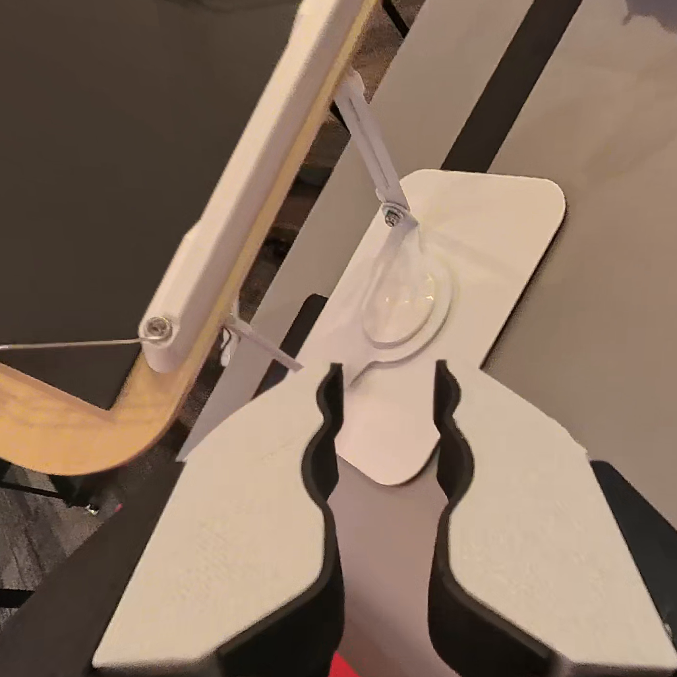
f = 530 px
Q1. Tell me the distance between the camera and pixel (596,269). In millimetres, please. Tell me briefly.
A1. Estimated at 304 mm.

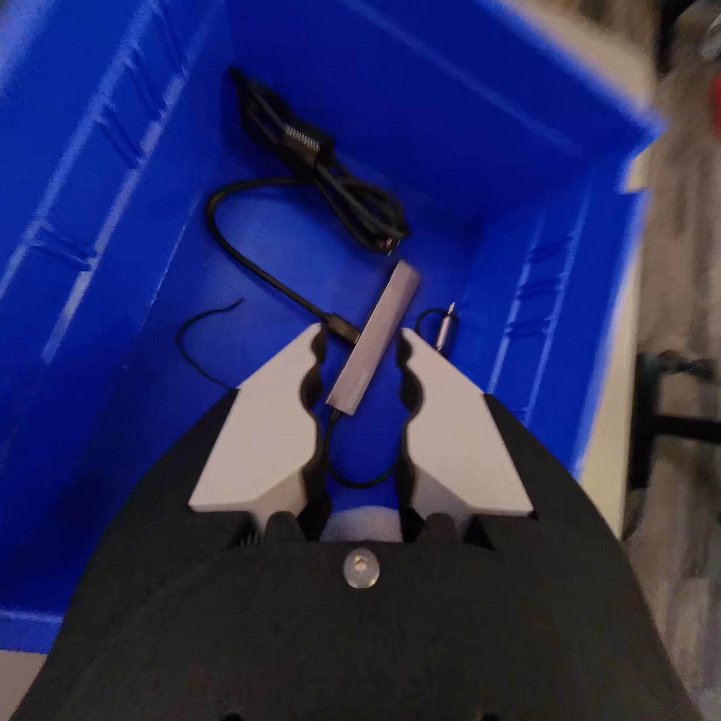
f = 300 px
Q2. Tell me the distance between the camera and pixel (110,199). In millimetres, please. Tell me briefly.
A2. Estimated at 118 mm.

